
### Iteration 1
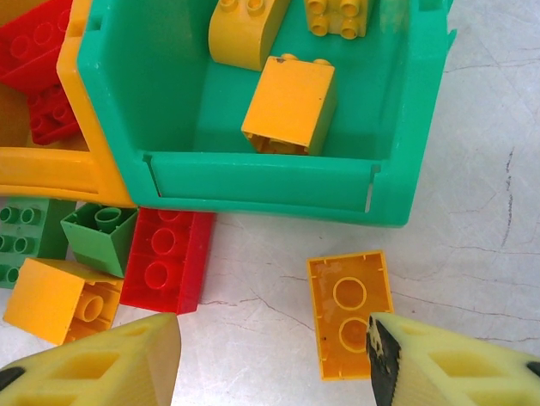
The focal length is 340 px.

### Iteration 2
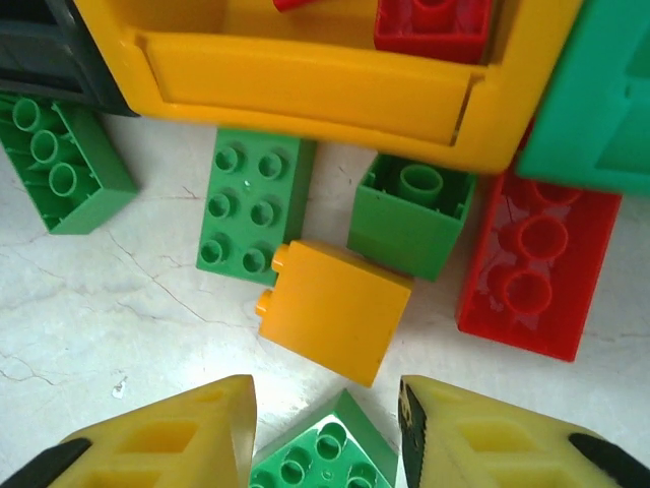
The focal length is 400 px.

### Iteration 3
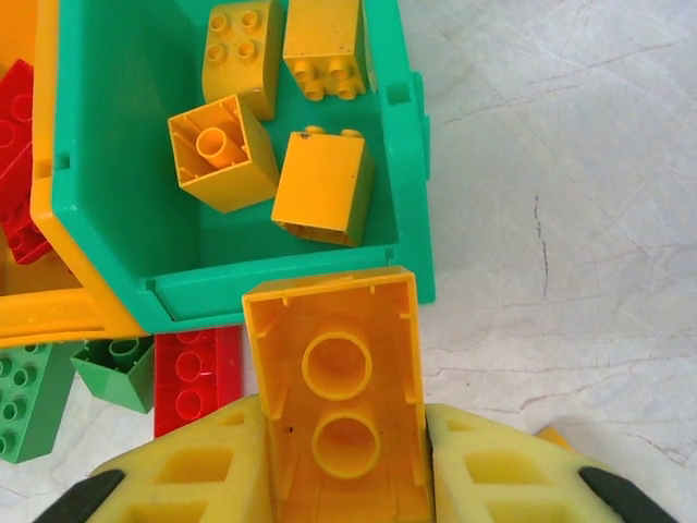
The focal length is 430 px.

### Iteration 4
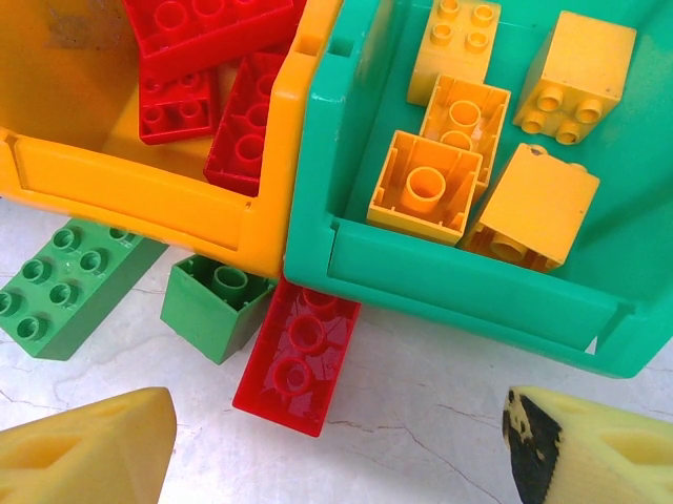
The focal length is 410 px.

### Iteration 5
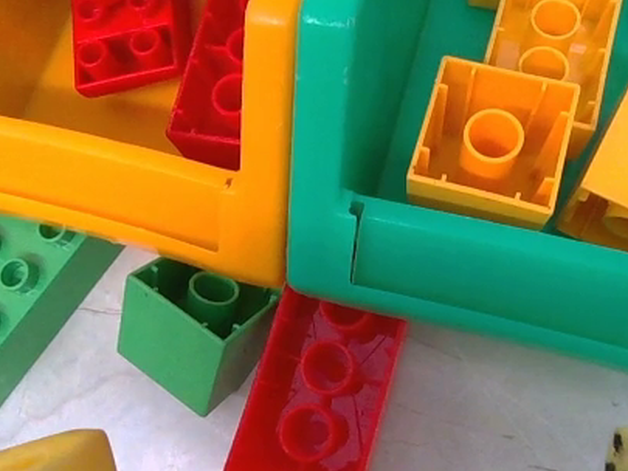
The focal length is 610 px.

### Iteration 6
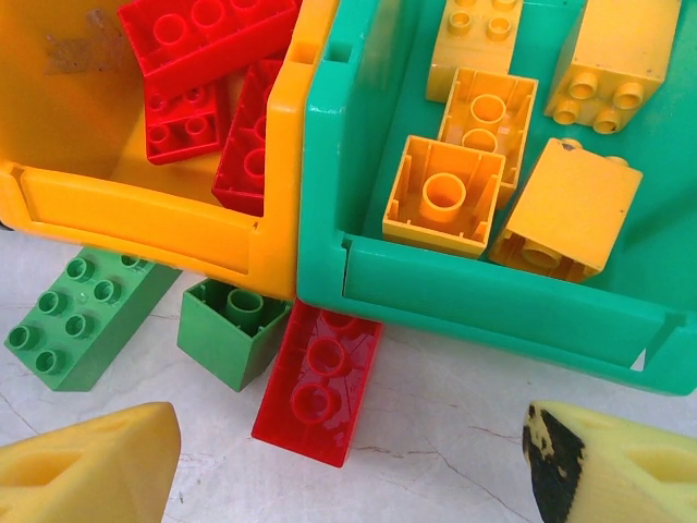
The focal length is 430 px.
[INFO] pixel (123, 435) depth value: 7cm.
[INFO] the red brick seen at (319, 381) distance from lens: 14cm.
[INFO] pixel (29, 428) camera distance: 17cm.
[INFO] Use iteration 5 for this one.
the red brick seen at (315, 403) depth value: 15cm.
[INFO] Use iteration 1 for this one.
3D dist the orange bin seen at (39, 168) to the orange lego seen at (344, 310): 16cm.
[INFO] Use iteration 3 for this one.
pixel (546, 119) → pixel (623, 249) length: 6cm.
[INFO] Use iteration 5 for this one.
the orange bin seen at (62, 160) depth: 15cm.
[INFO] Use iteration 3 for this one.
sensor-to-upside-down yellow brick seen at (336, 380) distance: 8cm.
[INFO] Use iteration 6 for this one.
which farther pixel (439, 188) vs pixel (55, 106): Pixel (55, 106).
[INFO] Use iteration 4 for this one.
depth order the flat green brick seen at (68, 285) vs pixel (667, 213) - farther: The flat green brick seen at (68, 285).
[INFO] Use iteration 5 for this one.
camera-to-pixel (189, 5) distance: 20cm.
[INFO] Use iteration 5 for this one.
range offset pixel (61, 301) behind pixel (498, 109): 4cm.
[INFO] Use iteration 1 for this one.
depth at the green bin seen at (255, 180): 14cm.
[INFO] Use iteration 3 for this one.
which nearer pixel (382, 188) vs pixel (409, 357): Pixel (409, 357).
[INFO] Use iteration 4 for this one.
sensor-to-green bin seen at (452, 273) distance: 13cm.
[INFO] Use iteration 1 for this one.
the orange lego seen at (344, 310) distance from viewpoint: 14cm.
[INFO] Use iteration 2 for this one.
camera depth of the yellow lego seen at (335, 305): 12cm.
